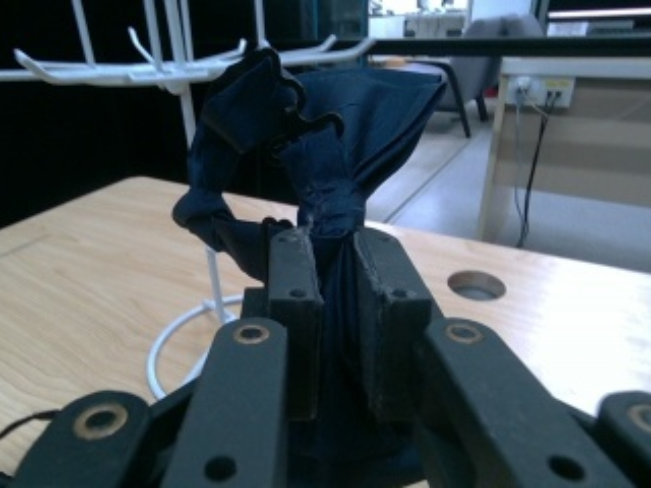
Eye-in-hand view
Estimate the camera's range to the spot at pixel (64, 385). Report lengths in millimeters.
302 millimeters
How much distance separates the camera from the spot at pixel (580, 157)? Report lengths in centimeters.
133.5 centimeters
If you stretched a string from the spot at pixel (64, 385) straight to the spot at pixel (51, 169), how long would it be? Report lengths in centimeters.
107.5 centimeters
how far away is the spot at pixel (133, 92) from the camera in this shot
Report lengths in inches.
53.7 inches
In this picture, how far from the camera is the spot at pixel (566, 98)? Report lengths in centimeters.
127.4 centimeters
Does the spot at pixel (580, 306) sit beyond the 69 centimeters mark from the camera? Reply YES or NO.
NO
